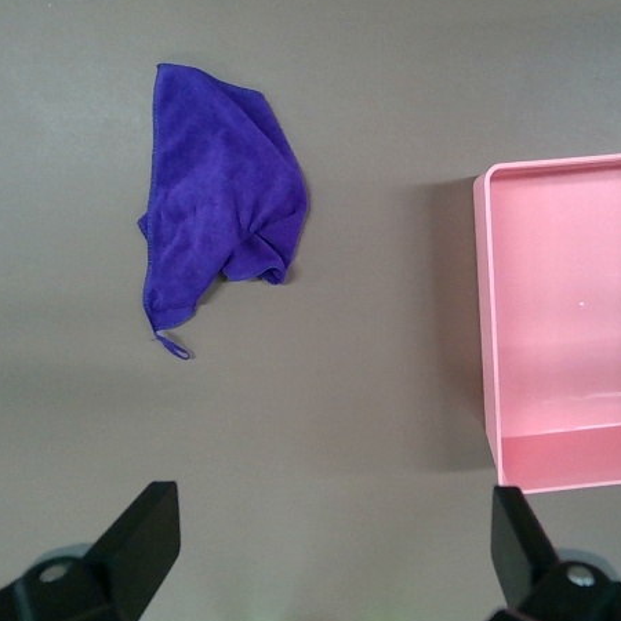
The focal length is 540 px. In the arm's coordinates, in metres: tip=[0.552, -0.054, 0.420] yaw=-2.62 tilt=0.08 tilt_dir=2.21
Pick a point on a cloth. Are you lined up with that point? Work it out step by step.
Cloth: at (227, 195)
Spot straight below the gripper: (358, 280)
Offset right in the picture ≈ -0.130 m
Offset up in the picture ≈ 0.092 m
Picture right, in the arm's axes = (cos(yaw), sin(yaw)) = (cos(-2.62), sin(-2.62)) = (-0.867, -0.498)
Picture up, in the arm's axes = (-sin(yaw), cos(yaw)) = (0.498, -0.867)
Move = offset right × picture right + offset up × picture up = -0.130 × (-0.867, -0.498) + 0.092 × (0.498, -0.867) = (0.159, -0.015) m
Target = tip + move = (0.552, -0.054) + (0.159, -0.015) = (0.711, -0.069) m
Length of the move = √(0.159² + (-0.015)²) = 0.160 m
Lined up (within 0.02 m)? 0.160 ≥ 0.02, so no
